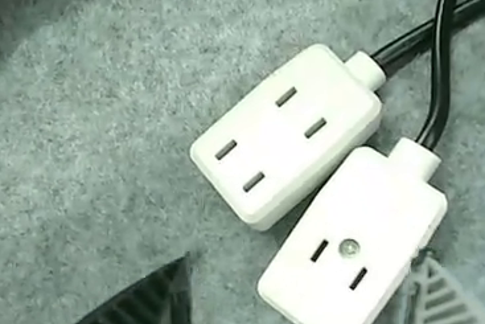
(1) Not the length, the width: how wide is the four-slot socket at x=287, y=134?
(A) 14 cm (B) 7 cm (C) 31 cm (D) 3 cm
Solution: (D) 3 cm
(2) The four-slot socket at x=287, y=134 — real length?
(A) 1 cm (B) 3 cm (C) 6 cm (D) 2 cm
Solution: (C) 6 cm
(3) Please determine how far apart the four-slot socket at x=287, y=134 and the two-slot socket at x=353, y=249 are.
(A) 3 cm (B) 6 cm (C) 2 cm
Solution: (A) 3 cm
